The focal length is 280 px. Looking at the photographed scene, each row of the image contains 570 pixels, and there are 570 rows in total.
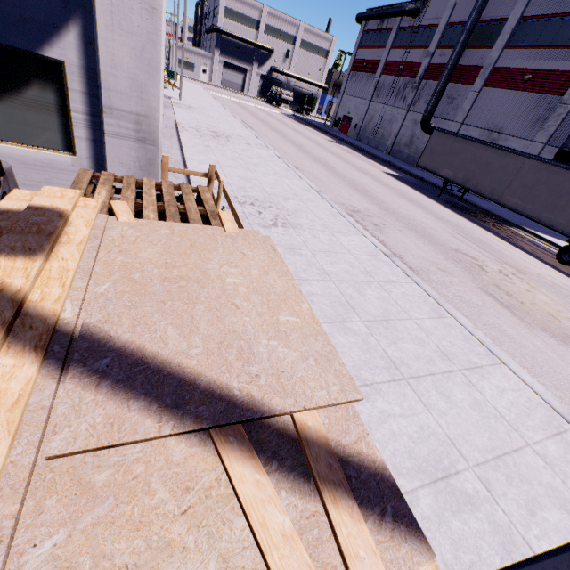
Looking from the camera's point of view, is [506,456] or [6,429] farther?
[506,456]

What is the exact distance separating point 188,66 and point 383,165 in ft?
170

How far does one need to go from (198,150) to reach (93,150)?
731 cm

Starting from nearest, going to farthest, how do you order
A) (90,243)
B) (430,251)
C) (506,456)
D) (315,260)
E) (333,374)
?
(333,374) < (90,243) < (506,456) < (315,260) < (430,251)

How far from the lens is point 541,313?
8430 millimetres

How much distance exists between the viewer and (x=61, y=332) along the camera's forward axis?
1562 millimetres

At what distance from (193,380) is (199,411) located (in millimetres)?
176

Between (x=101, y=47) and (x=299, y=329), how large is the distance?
18.4ft

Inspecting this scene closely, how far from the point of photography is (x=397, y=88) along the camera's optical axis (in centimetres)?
3447

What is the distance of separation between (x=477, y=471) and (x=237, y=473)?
11.8 ft

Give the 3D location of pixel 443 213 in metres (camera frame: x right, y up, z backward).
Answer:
(9.25, 4.17, -16.58)

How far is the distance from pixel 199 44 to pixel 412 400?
3722 inches

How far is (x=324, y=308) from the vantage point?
17.1 feet

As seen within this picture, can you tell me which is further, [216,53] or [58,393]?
[216,53]

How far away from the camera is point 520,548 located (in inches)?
111

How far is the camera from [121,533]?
99 cm

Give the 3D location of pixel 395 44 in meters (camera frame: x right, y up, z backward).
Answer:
(13.63, 29.61, -35.03)

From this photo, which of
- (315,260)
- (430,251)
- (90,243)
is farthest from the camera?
(430,251)

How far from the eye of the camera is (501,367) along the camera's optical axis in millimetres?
5223

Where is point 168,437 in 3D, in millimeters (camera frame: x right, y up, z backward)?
(-523, -687, -1282)

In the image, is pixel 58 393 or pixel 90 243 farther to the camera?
pixel 90 243

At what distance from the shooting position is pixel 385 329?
5.18 meters

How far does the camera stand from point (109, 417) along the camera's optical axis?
123 cm
